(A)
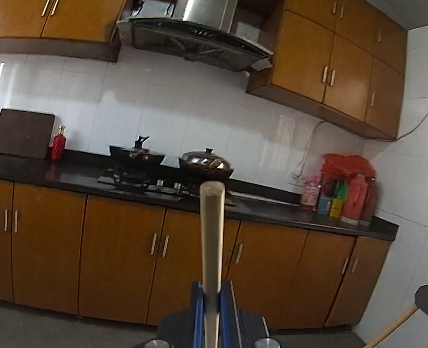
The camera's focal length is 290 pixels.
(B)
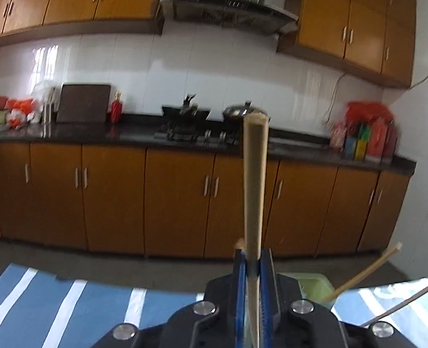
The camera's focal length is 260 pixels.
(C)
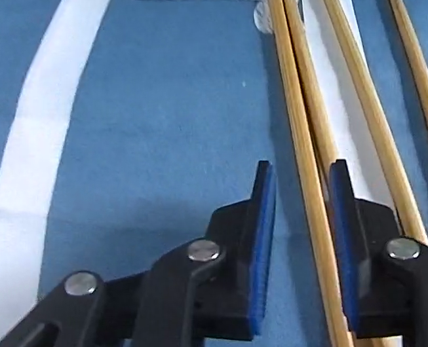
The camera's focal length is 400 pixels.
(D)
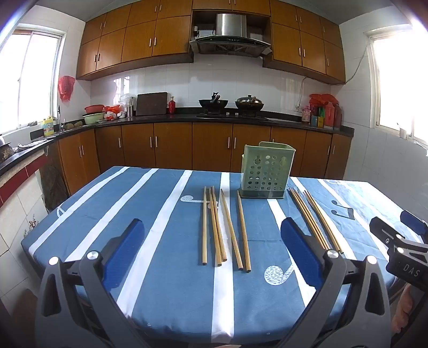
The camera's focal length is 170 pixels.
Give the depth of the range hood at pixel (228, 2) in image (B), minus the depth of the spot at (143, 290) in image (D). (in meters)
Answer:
1.10
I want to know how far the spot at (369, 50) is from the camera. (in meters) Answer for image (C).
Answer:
0.17
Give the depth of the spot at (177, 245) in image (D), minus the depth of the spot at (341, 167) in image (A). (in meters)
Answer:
-1.69
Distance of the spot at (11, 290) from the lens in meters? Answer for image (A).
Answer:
1.16
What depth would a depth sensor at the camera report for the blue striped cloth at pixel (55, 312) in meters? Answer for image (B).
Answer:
0.36
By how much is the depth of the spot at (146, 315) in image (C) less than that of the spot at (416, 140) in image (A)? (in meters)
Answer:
1.60
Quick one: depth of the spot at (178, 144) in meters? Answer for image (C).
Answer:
0.16
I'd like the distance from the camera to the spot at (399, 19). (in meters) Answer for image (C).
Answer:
0.18
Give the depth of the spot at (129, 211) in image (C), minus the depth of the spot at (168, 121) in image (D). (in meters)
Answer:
-1.28
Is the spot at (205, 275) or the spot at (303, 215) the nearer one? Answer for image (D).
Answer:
spot at (205, 275)
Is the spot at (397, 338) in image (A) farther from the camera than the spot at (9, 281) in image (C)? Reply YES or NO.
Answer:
YES.
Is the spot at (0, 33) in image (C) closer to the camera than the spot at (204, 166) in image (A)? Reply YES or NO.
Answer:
YES.
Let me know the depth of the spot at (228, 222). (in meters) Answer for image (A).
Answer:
1.40
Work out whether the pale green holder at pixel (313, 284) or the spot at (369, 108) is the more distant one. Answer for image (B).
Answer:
spot at (369, 108)
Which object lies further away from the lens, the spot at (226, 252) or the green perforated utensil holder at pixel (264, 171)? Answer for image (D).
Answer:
green perforated utensil holder at pixel (264, 171)
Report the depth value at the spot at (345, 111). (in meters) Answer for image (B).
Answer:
1.98
